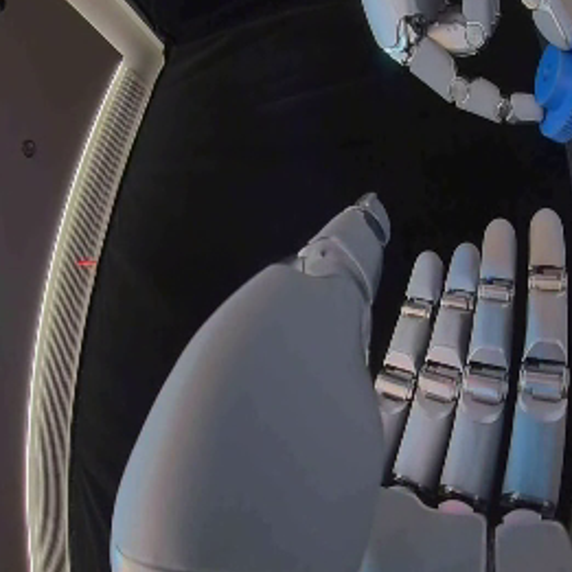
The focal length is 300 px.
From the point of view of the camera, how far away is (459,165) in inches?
22.69

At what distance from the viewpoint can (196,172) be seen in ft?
3.422

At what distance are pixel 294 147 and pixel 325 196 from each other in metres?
0.181

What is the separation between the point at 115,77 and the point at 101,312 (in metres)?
1.045

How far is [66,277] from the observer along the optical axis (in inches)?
46.19

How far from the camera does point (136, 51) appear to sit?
4.831 ft

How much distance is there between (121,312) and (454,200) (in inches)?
45.95

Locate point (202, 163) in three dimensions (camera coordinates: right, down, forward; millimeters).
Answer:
(-308, -356, 1035)

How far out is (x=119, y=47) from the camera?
4.597 ft

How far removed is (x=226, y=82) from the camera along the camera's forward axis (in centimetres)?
110.6

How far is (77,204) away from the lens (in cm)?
123.2

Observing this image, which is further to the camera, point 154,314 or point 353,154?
point 154,314

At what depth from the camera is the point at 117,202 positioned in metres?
1.348

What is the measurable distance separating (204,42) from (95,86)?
62.0cm

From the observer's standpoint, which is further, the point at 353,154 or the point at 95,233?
the point at 95,233

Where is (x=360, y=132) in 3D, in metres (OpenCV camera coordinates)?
(0.188, -0.327, 0.727)

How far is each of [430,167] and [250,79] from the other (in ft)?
2.444

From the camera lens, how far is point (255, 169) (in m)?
0.885

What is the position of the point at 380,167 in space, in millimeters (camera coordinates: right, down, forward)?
(223, -234, 674)

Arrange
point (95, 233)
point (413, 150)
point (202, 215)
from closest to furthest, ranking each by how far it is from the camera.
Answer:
point (413, 150)
point (202, 215)
point (95, 233)

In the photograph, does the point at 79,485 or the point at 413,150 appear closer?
the point at 413,150

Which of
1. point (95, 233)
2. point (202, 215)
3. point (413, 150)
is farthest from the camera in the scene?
point (95, 233)

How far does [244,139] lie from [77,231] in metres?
0.903
